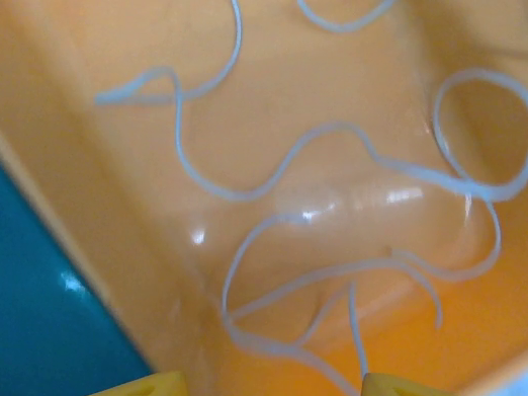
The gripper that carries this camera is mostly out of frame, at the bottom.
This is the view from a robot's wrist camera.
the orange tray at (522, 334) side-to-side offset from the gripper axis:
87 millimeters to the right
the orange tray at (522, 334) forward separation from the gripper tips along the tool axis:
42 millimeters
